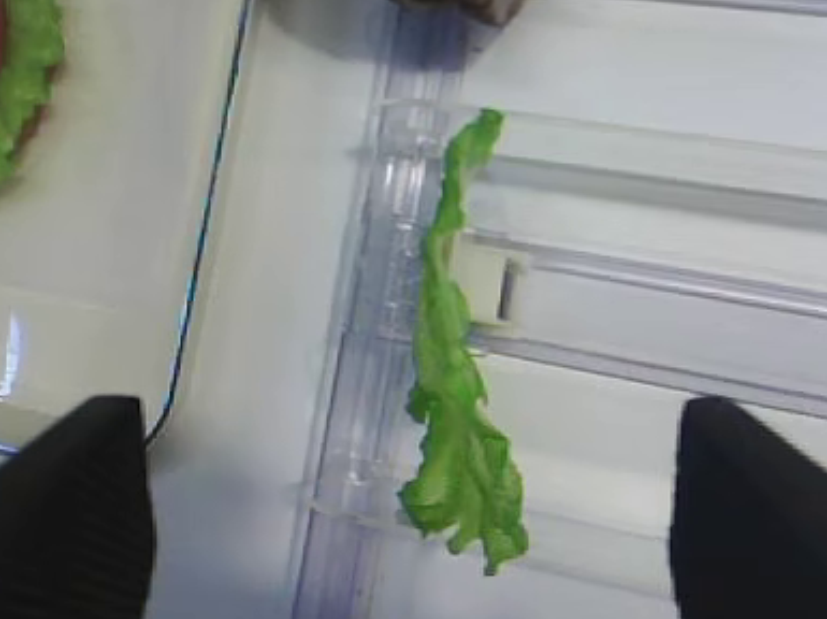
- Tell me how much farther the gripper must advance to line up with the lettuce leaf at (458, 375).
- Approx. 84 millimetres.
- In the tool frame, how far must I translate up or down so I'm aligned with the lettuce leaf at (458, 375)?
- Down by 38 millimetres.
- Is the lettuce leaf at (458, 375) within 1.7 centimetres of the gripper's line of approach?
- No.
